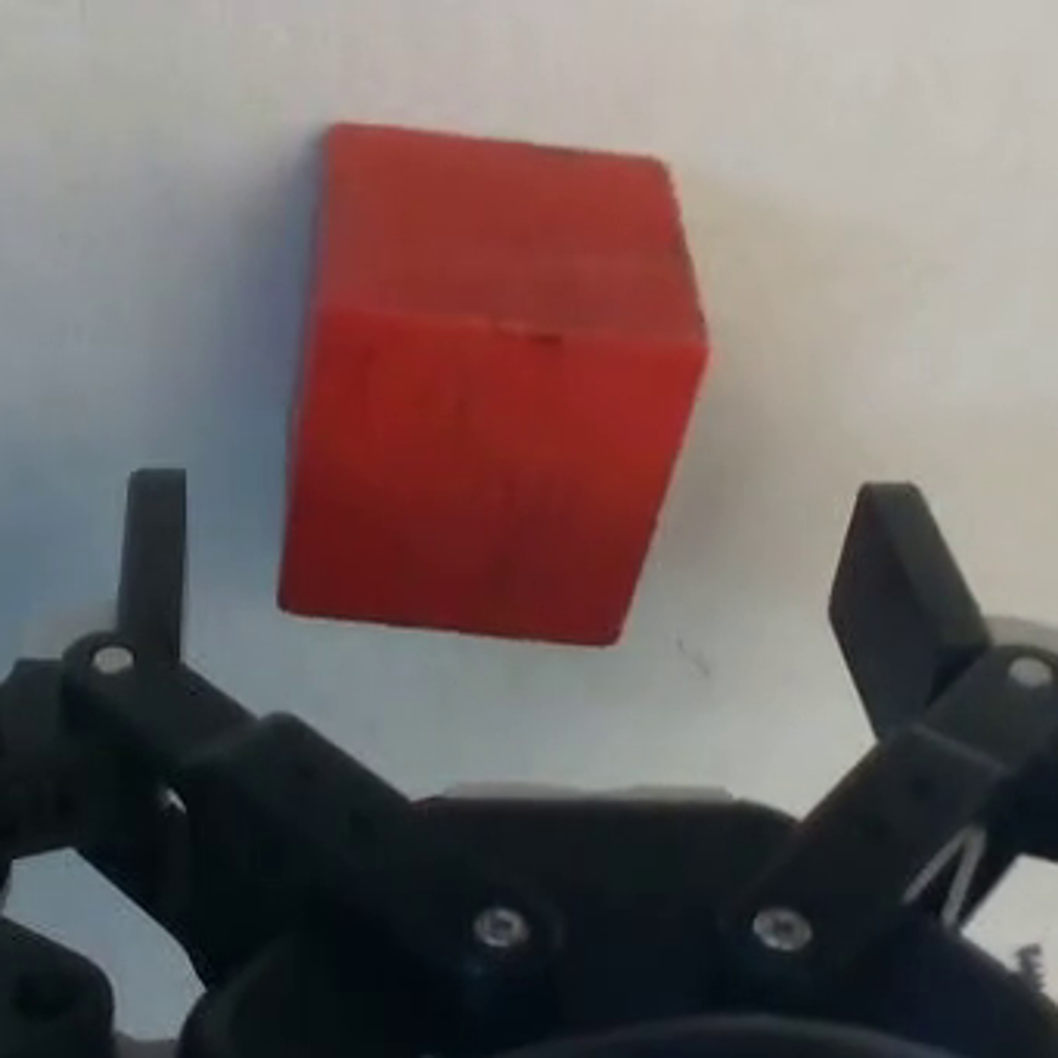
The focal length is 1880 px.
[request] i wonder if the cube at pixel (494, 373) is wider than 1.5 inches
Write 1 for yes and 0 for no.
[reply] 1
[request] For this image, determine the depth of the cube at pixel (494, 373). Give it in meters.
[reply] About 0.235 meters.
